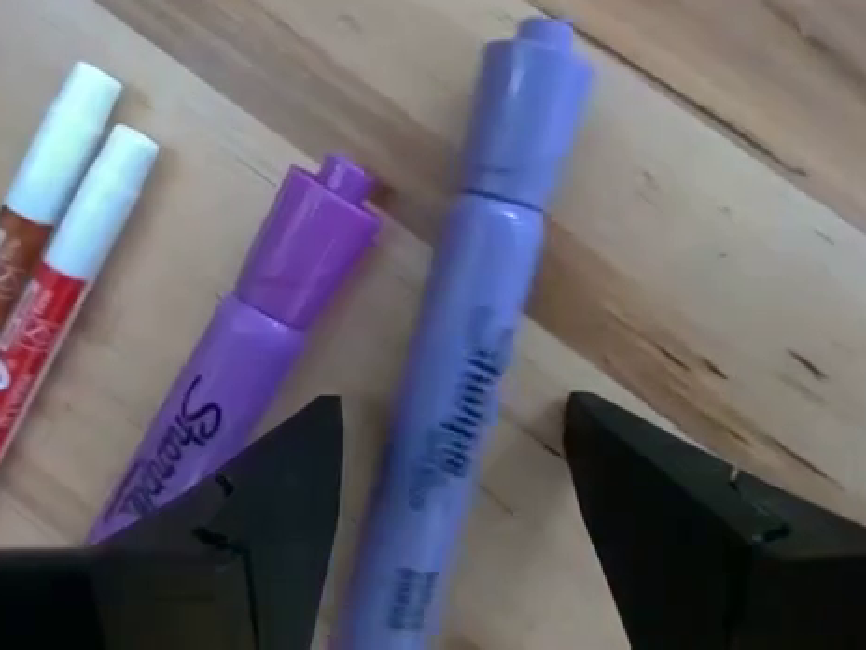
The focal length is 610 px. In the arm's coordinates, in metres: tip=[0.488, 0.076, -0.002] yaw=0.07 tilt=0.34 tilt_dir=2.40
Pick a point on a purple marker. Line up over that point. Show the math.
Purple marker: pixel (452, 398)
Where the gripper would land: (461, 416)
Gap right in the image ~ 0.000 m
Gap up in the image ~ 0.007 m
Image right, in the arm's axes = (cos(yaw), sin(yaw)) = (cos(0.07), sin(0.07)) = (0.998, 0.070)
Image up, in the arm's axes = (-sin(yaw), cos(yaw)) = (-0.070, 0.998)
Move = gap right * image right + gap up * image up = 0.000 * (0.998, 0.070) + 0.007 * (-0.070, 0.998) = (0.000, 0.007) m
Goal = tip + move = (0.488, 0.076) + (0.000, 0.007) = (0.488, 0.083) m
Distance to move = sqrt(0.000**2 + 0.007**2) = 0.007 m
Lined up before the move (within 0.02 m)? 0.007 < 0.02, so yes
